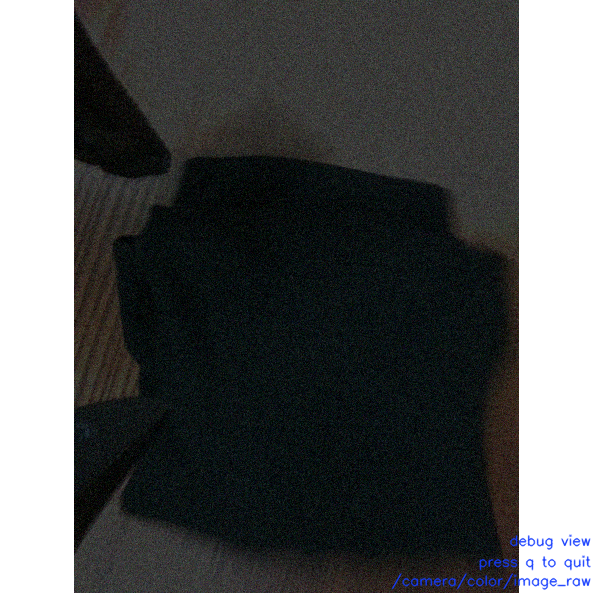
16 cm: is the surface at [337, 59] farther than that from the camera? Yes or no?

yes

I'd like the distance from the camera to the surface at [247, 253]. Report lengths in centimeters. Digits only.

21

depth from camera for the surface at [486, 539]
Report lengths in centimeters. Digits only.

24

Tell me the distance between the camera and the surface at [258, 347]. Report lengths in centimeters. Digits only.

21

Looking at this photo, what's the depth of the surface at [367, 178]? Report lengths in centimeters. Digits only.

26

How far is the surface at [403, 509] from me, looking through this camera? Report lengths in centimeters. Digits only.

24

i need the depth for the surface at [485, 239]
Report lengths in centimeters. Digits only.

26

